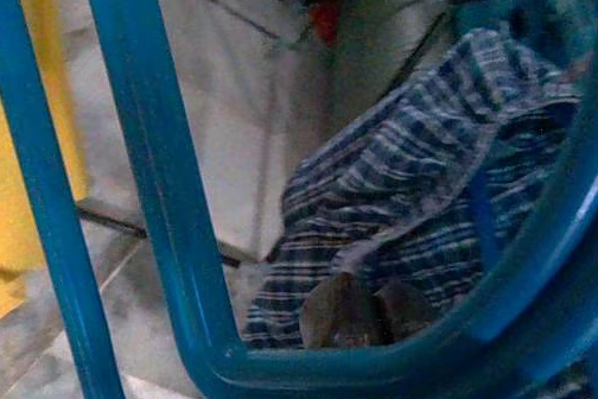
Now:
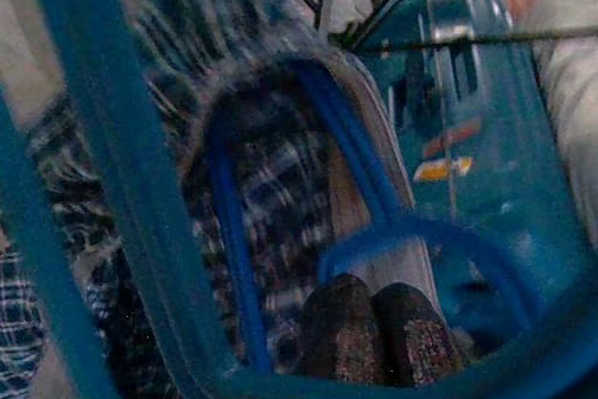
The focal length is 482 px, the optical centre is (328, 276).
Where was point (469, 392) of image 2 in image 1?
on the gripper
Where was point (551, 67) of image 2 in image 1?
out of view
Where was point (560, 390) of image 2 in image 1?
on the gripper
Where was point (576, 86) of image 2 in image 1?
out of view
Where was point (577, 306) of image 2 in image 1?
on the gripper
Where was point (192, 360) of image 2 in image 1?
on the gripper
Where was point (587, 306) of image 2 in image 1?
on the gripper
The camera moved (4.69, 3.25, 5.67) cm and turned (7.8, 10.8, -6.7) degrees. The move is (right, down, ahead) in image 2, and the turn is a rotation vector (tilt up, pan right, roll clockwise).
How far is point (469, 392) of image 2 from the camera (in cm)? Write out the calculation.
In image 1: it moves with the camera, so can't triangulate
Depth ≈ 7.0 cm
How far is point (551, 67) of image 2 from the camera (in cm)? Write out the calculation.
In image 1: out of view, so can't triangulate
Depth ≈ 68.5 cm
